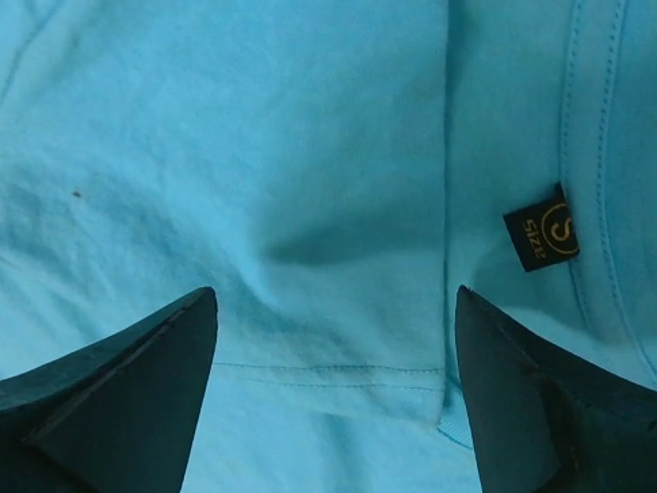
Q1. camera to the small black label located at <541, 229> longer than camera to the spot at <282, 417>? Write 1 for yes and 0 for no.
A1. 0

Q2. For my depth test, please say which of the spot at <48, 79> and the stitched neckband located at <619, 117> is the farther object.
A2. the spot at <48, 79>

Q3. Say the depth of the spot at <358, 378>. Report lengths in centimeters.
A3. 18 cm

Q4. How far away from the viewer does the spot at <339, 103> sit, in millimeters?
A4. 138 mm

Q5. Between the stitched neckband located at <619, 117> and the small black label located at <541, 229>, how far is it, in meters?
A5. 0.03 m

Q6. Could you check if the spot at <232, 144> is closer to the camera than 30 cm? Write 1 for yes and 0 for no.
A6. 1

